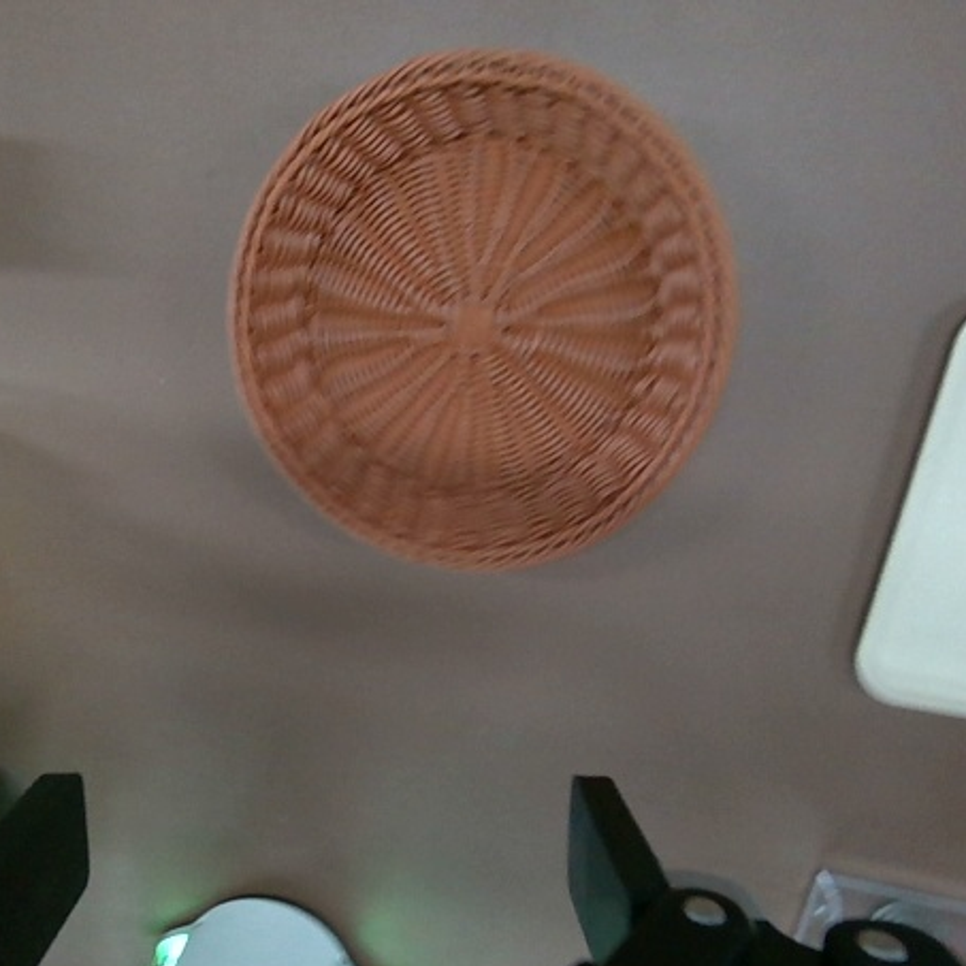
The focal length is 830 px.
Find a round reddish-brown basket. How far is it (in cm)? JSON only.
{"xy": [483, 325], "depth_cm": 51.7}
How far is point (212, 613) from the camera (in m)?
0.624
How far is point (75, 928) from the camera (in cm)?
73.7
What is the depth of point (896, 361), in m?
0.495
